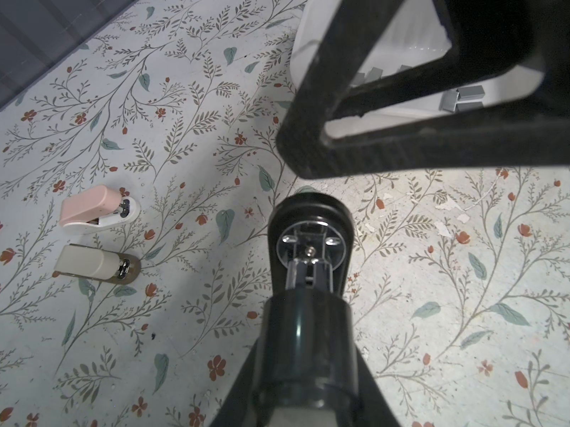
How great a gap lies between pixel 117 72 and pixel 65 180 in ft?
0.516

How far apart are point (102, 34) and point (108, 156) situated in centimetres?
21.3

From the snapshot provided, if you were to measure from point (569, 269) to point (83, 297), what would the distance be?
449 mm

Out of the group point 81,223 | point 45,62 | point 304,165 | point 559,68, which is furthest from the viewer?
point 45,62

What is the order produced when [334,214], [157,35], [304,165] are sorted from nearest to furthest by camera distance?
[304,165] < [334,214] < [157,35]

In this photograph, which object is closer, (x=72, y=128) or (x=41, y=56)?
(x=72, y=128)

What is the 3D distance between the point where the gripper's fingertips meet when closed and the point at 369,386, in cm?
3.7

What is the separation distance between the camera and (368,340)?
0.199 m

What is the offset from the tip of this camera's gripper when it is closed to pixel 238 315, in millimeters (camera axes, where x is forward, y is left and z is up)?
(127, 47, -35)

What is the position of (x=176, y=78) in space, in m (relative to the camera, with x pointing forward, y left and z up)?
(0.330, 0.142, 0.168)

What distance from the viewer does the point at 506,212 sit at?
21.4cm

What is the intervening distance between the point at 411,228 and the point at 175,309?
23.4 cm

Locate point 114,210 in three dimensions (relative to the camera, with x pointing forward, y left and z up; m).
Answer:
(0.250, 0.167, 0.003)

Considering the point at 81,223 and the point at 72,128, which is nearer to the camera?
the point at 81,223

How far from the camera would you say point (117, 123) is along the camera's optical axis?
0.318m

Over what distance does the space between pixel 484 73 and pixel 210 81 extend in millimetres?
310

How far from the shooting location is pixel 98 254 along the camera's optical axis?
0.216 m

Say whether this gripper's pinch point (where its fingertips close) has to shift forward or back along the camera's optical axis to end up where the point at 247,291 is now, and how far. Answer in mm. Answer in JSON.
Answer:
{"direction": "forward", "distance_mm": 133}

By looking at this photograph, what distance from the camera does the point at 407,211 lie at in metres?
0.229

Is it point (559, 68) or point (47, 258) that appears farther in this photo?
point (47, 258)

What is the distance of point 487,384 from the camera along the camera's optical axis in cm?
17.6

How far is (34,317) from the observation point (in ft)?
0.816

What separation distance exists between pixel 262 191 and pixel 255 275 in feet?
0.271

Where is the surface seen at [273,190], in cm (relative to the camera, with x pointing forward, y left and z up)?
(25.7, 1.1, 2.3)

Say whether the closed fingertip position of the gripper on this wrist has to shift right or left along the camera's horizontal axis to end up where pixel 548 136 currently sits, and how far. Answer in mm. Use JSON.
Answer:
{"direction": "right", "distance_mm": 45}

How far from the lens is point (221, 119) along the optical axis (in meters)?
0.298

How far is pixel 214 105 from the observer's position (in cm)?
30.6
